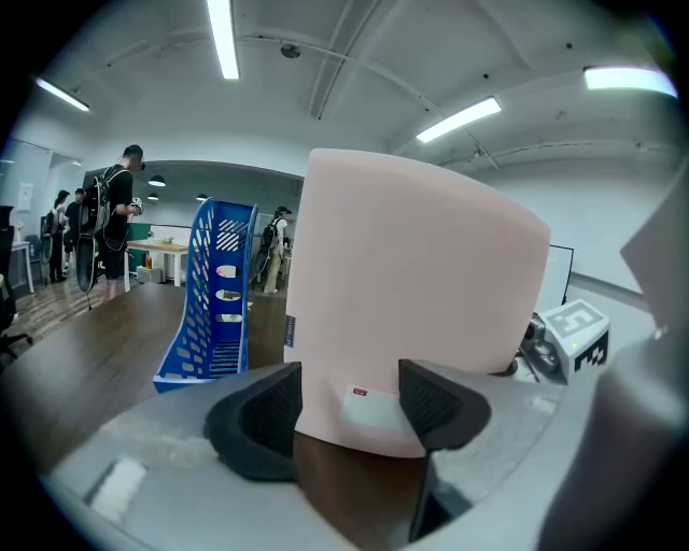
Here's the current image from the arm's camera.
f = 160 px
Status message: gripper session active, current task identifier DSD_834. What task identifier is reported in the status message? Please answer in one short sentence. The reported task identifier is DSD_834.
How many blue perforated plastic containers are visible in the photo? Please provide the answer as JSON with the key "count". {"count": 1}
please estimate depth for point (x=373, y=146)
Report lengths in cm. 263.2
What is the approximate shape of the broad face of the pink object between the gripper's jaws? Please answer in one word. Rectangular
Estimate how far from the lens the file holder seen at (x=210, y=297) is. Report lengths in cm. 25.4
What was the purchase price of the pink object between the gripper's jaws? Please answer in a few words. Cannot be determined from the photo.
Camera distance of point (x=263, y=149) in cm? 204.8
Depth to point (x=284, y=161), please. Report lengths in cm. 223.1
